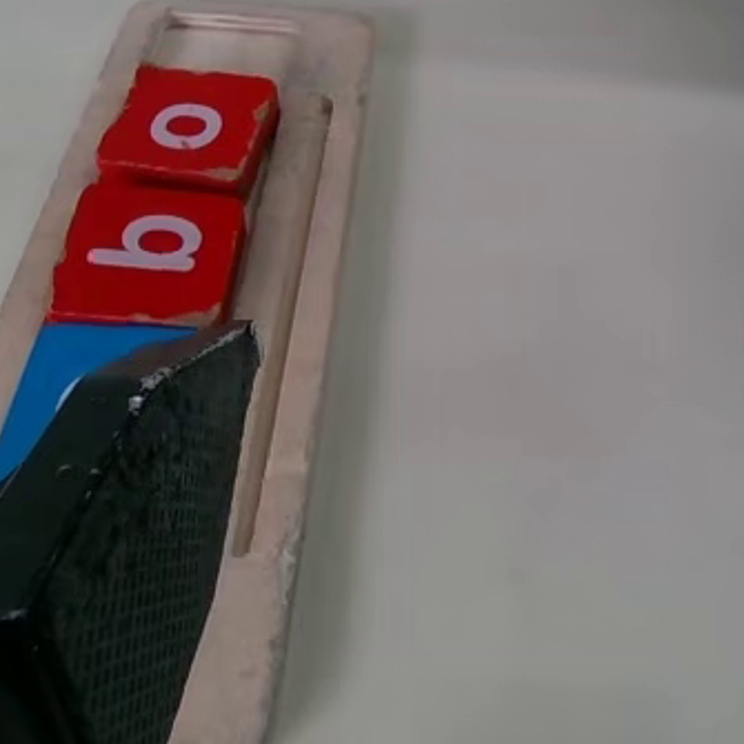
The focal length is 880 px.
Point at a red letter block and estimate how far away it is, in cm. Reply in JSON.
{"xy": [149, 254], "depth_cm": 16.3}
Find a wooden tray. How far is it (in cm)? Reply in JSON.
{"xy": [316, 54], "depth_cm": 20.2}
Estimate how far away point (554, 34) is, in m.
0.22
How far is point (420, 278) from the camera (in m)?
0.17
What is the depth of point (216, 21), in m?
0.21
